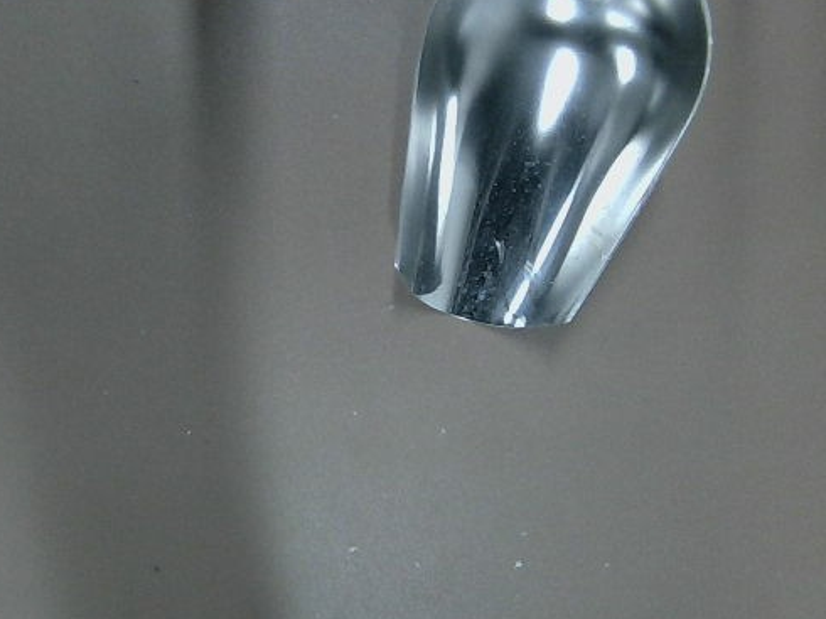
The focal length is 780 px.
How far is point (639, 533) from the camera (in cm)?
32.0
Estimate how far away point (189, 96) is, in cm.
30.1
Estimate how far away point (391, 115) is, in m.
0.304
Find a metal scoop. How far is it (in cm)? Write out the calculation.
Location: (565, 64)
Edges: (418, 75), (679, 137)
Apparent size = sqrt((679 - 418)**2 + (137 - 75)**2) = 268 px
Actual size ~ 9.5 cm
Distance = focal length * actual size / apparent size = 780 * 9.5 / 268 = 27.6 cm
